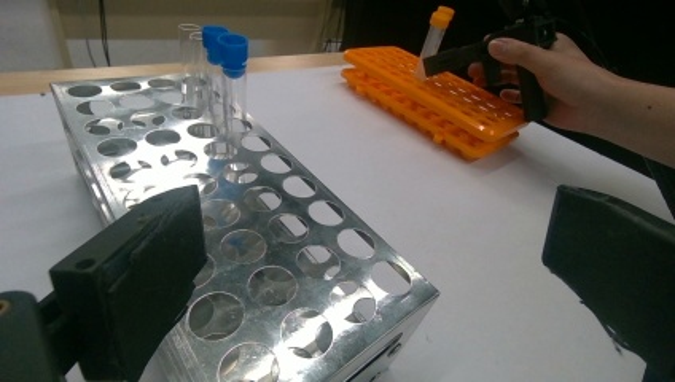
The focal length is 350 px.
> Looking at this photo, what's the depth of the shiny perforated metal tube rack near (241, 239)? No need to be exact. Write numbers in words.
One hundred fifty-two millimetres.
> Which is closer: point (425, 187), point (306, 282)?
Point (306, 282).
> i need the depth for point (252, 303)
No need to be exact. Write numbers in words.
One hundred thirty millimetres.
